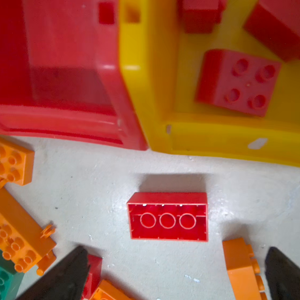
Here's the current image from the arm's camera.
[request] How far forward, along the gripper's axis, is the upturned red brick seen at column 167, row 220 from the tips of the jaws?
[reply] 4.9 cm
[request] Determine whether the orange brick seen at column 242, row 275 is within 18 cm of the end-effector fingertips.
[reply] Yes
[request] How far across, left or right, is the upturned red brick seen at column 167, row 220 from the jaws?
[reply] 0.6 cm to the left
